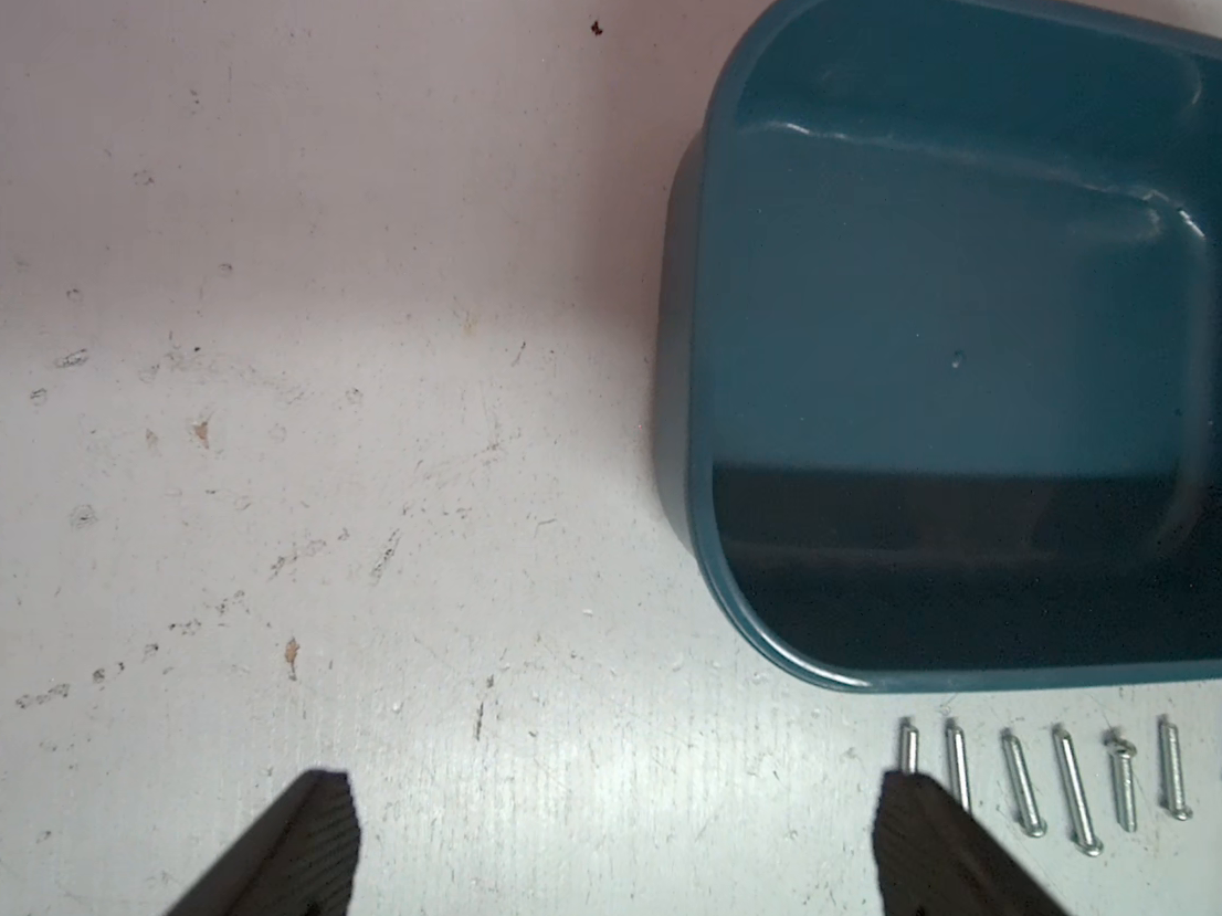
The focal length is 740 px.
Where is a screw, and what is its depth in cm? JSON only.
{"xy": [1066, 750], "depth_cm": 27.3}
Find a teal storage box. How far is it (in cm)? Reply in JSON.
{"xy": [1052, 294], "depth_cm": 26.6}
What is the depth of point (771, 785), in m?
0.245
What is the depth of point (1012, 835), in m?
0.269
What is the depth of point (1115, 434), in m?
0.274
